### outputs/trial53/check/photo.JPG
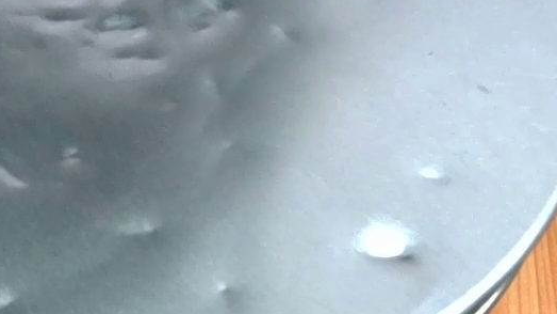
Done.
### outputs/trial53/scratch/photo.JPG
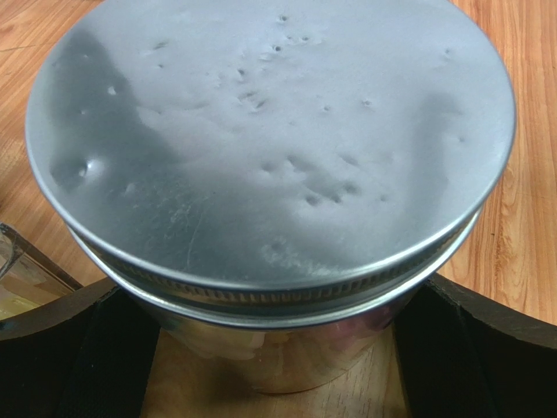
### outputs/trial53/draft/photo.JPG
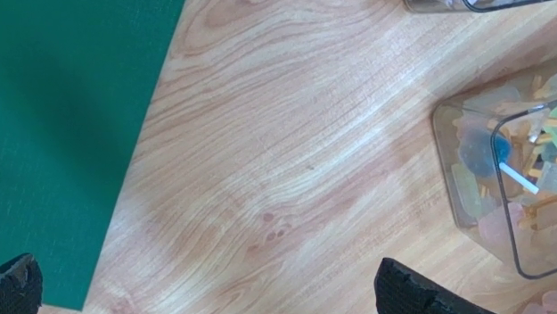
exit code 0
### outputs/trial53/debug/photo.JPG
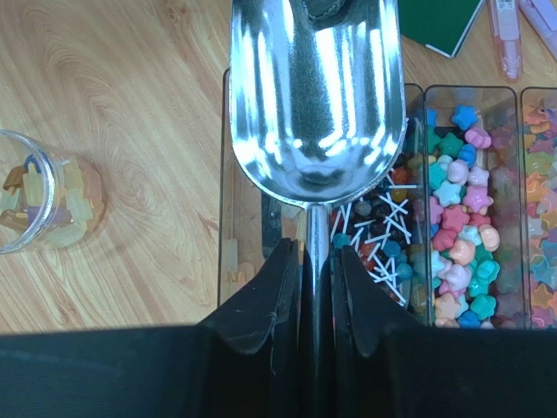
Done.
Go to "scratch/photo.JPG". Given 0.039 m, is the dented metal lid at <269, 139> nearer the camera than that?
No
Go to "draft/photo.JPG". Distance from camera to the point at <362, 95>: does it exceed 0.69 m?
No
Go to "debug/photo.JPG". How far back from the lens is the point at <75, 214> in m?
0.364
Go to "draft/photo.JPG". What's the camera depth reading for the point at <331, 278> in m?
0.322
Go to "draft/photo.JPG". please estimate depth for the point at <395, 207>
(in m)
0.320
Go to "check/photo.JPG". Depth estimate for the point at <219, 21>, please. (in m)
0.064
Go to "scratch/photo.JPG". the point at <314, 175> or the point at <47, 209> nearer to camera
point at <314, 175>
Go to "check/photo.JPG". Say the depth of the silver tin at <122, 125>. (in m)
0.057
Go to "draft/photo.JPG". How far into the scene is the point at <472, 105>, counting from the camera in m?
0.291
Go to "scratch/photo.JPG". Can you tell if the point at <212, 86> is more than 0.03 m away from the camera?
Yes
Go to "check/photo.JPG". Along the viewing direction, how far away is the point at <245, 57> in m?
0.062
